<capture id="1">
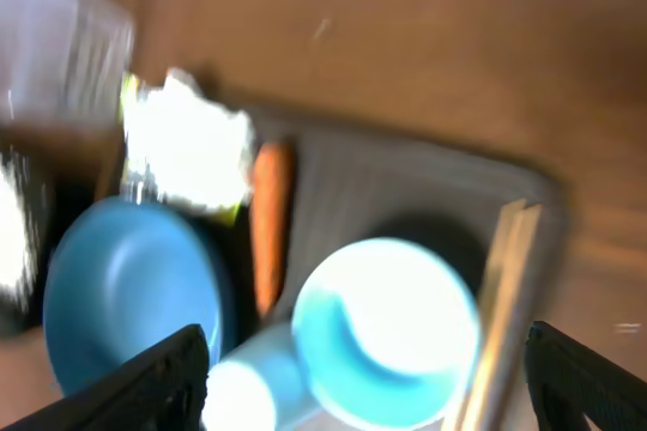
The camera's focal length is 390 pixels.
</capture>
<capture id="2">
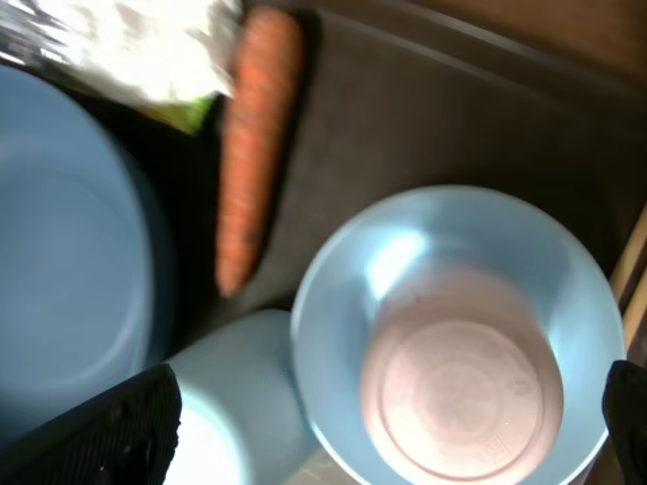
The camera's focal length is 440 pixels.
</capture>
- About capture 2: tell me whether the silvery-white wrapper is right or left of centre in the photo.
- Left
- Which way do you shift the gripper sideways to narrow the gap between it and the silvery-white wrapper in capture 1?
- Left
